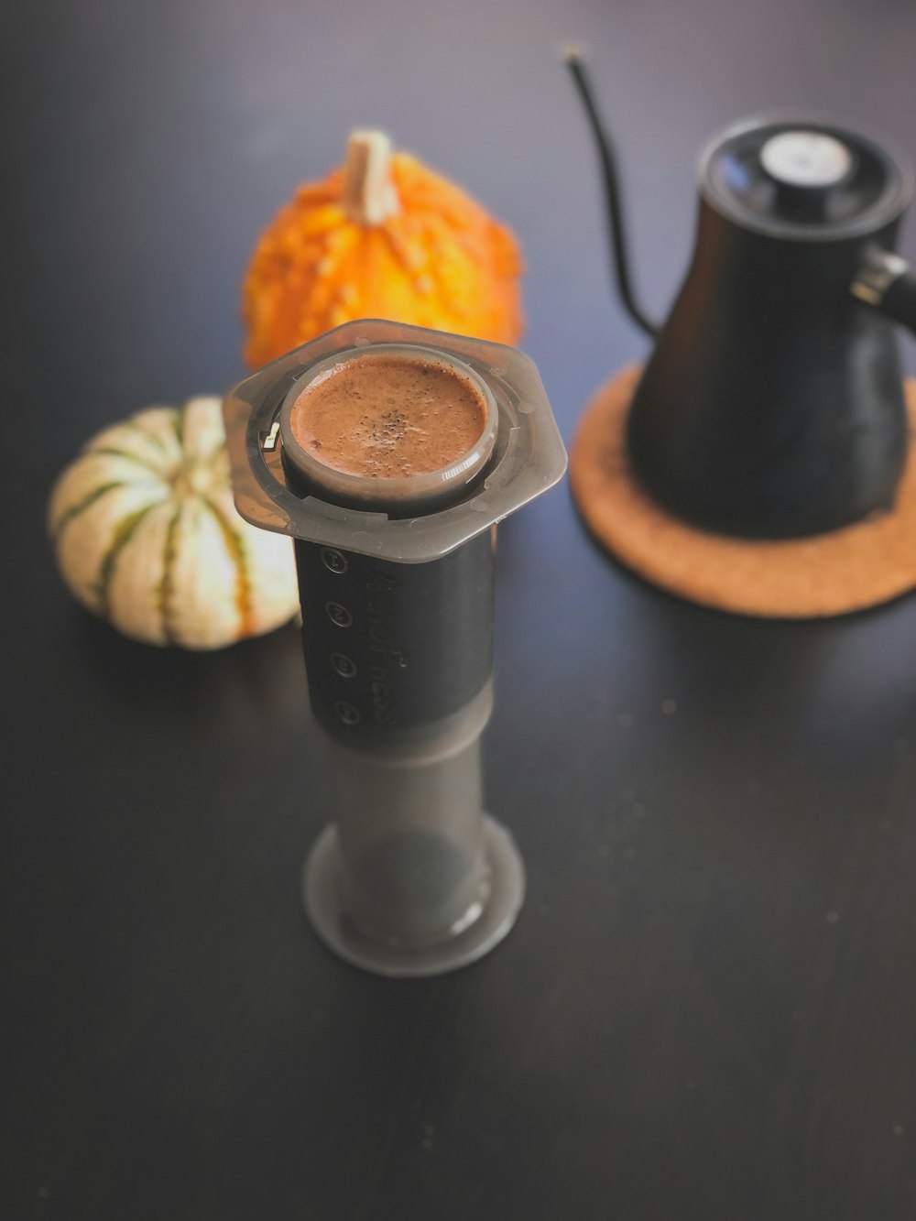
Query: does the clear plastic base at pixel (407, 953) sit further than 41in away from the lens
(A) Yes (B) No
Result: B
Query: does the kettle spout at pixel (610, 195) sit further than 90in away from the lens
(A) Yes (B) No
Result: B
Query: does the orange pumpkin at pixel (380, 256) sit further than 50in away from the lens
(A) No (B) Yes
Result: A
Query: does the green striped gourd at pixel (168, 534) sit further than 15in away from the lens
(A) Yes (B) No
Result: A
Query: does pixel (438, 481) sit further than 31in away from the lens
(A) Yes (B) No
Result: B
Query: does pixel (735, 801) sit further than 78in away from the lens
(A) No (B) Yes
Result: A
